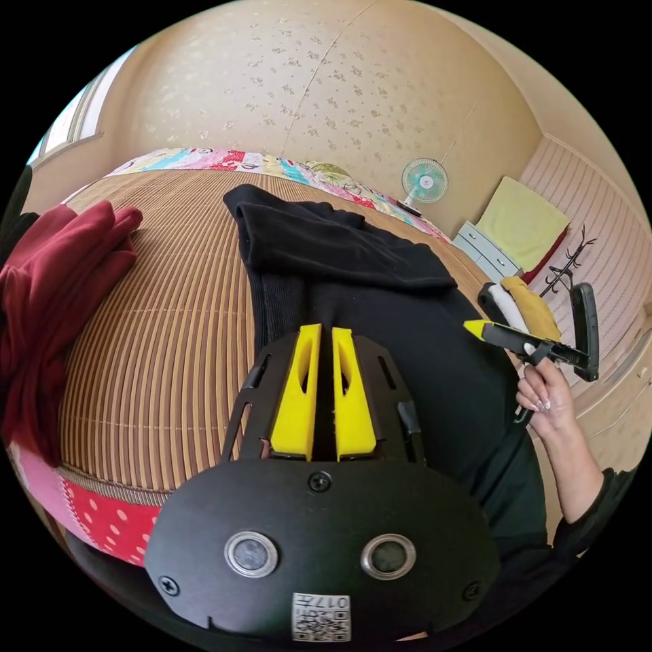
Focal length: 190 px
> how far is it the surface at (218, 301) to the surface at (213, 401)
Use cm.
Around 11.8 centimetres, point to point.
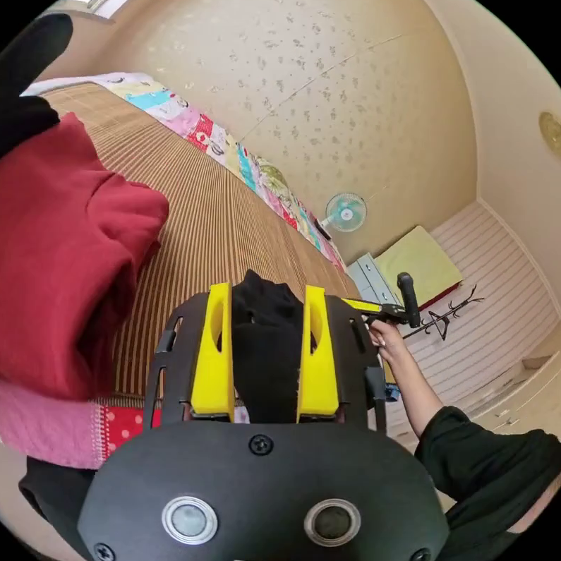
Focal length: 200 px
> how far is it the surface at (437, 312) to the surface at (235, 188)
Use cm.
Around 347.4 centimetres, point to point.
